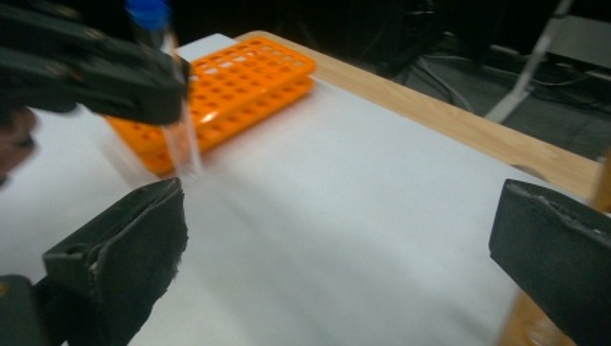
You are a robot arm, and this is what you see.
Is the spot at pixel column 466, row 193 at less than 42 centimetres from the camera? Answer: yes
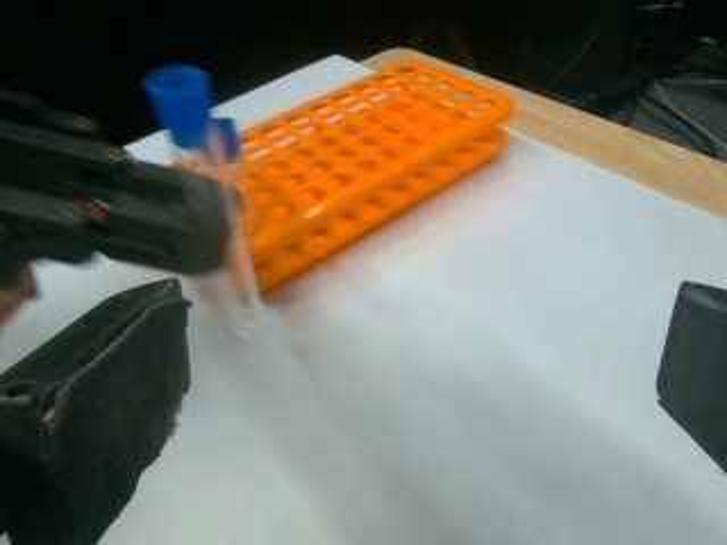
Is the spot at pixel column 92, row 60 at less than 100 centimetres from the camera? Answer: yes
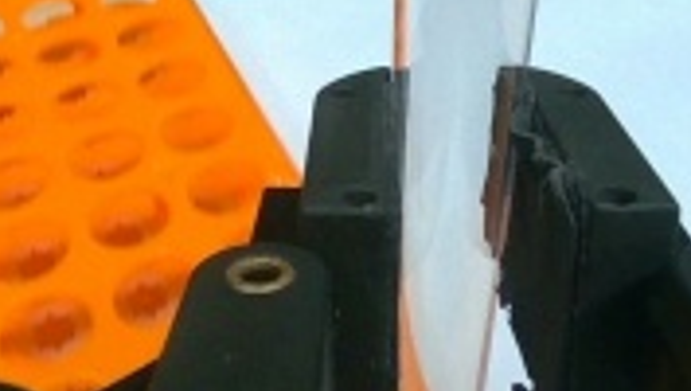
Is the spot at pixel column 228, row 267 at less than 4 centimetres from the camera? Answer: no
